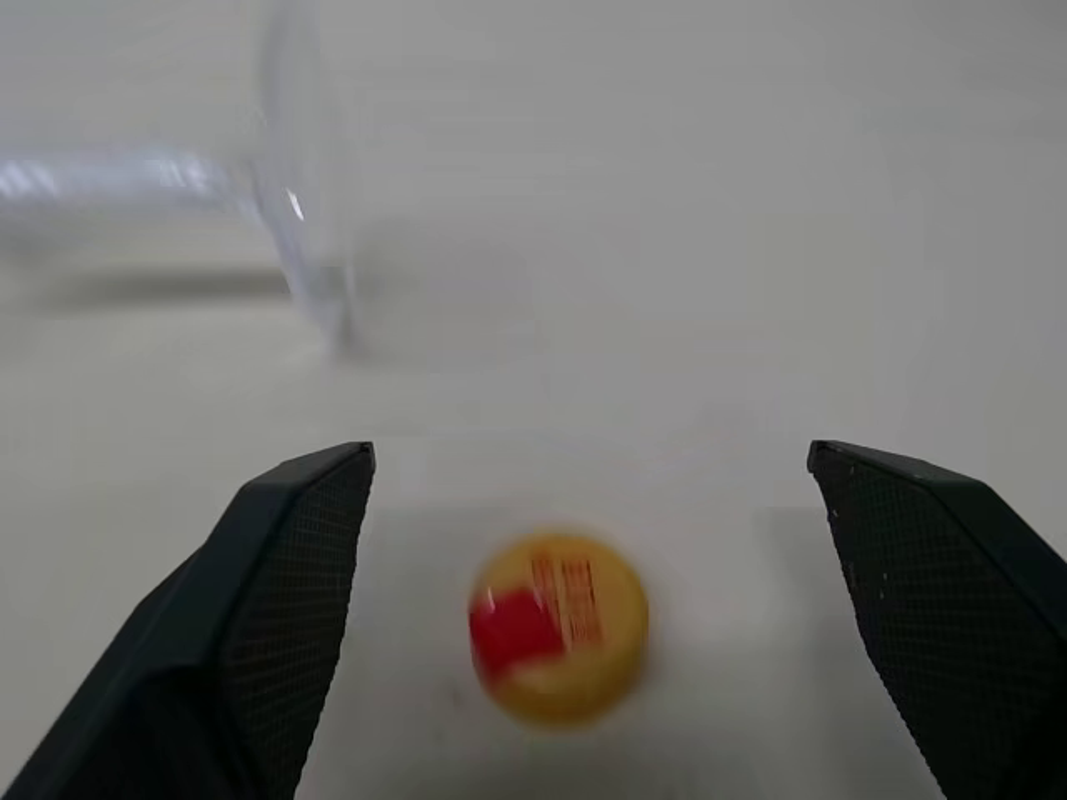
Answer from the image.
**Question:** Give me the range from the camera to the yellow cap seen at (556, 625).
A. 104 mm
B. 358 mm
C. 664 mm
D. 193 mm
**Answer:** A

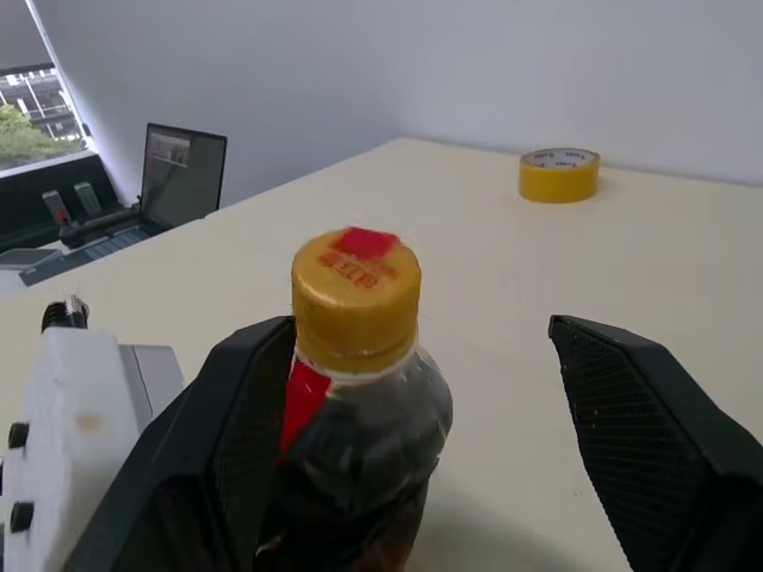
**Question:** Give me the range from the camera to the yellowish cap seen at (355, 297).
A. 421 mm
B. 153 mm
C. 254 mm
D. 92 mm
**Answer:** D

